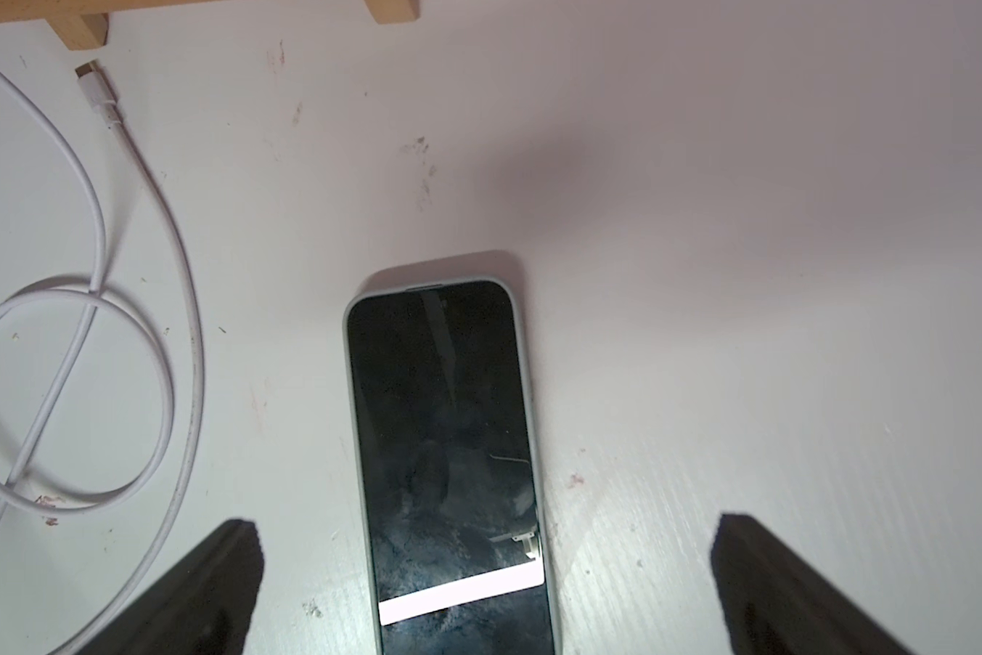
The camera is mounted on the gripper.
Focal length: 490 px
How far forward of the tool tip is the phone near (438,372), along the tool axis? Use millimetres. 98 millimetres.
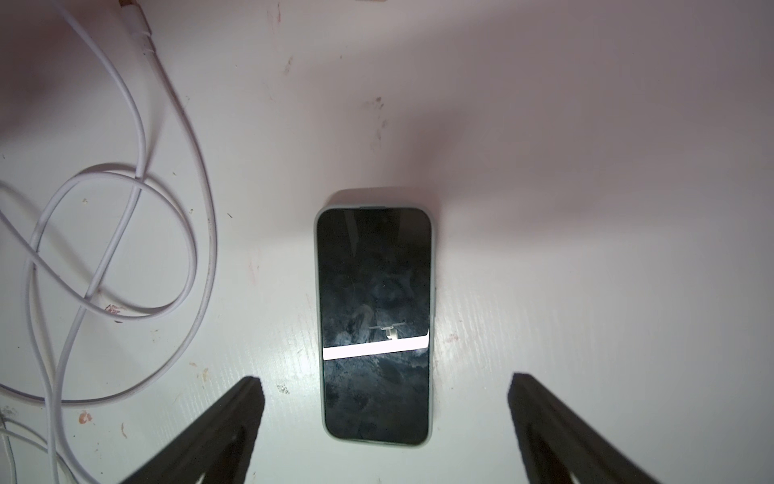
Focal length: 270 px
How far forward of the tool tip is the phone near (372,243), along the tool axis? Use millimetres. 85 millimetres.
